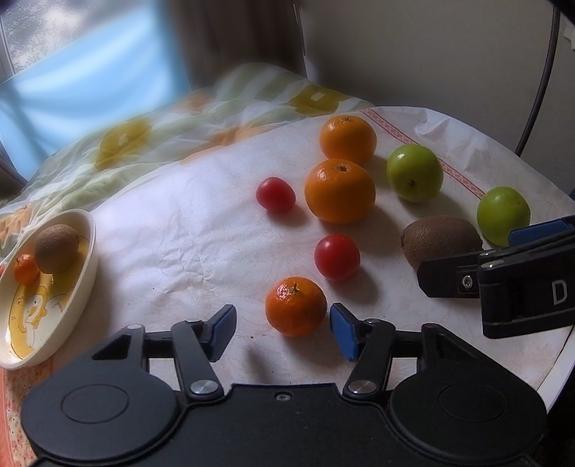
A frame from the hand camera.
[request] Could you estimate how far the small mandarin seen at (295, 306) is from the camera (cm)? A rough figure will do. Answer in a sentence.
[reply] The small mandarin seen at (295, 306) lies at roughly 14 cm from the camera.
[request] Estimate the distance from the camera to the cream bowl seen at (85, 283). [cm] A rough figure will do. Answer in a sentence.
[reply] In this image, the depth of the cream bowl seen at (85, 283) is roughly 18 cm.
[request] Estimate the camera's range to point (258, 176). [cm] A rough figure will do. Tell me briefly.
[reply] The camera is separated from point (258, 176) by 28 cm.
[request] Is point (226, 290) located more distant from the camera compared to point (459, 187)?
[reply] nope
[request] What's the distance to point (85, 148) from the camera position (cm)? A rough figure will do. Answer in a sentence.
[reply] By my estimate, point (85, 148) is 81 cm from the camera.
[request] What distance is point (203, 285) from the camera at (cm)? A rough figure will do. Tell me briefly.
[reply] The picture puts point (203, 285) at a depth of 20 cm.
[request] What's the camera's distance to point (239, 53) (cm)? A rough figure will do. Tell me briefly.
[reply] Measured from the camera, point (239, 53) is 97 cm away.
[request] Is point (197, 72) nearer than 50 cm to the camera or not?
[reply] nope
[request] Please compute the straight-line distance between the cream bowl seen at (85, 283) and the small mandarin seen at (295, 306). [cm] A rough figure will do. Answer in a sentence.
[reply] Between the cream bowl seen at (85, 283) and the small mandarin seen at (295, 306), the distance is 18 cm.
